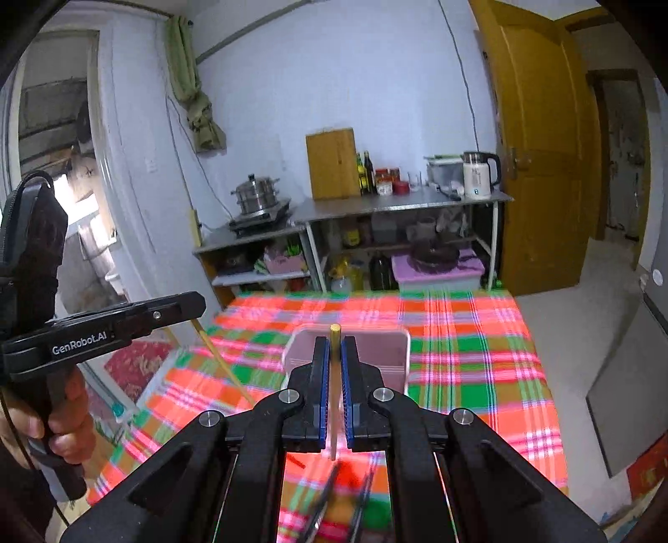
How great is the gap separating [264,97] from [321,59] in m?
0.456

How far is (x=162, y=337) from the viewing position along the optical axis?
179.1cm

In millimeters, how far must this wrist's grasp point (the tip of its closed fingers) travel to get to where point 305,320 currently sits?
466

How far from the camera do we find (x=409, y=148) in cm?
141.1

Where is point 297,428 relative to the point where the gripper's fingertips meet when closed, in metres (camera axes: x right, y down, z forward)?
(-0.011, 0.007, -0.063)

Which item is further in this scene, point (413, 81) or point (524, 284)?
point (524, 284)

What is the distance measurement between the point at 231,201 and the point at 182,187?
0.465 metres

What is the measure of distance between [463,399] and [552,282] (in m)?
1.727

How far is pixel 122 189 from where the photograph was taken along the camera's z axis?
925 mm

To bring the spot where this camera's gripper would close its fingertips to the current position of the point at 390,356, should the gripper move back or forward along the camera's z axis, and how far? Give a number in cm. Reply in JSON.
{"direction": "forward", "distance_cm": 18.1}

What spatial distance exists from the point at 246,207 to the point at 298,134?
592mm

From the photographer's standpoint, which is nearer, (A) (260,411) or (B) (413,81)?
(A) (260,411)

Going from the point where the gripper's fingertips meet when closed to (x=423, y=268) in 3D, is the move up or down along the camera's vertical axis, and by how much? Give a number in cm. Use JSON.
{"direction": "up", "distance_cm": 10.1}

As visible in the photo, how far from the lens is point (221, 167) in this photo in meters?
1.619

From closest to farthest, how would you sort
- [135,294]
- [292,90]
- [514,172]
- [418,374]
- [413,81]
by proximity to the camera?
[418,374] < [514,172] < [413,81] < [292,90] < [135,294]

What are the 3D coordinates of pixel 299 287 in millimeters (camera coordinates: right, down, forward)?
(-216, 45, 1686)

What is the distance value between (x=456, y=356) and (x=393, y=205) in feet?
3.165

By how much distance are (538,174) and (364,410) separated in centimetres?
163.1

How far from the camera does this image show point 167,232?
3.974 feet

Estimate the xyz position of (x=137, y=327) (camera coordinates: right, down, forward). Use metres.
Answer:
(-0.104, 0.025, 0.107)

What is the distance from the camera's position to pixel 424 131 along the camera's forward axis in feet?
4.388

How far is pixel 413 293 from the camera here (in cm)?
59.4

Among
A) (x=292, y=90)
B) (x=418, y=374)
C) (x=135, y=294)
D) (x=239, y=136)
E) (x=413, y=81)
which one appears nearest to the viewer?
(x=418, y=374)

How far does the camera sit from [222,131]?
58.15 inches

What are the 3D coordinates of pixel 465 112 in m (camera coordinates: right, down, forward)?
(0.848, -1.067, 1.214)

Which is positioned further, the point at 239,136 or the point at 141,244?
the point at 239,136

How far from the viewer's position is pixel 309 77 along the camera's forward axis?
1256mm
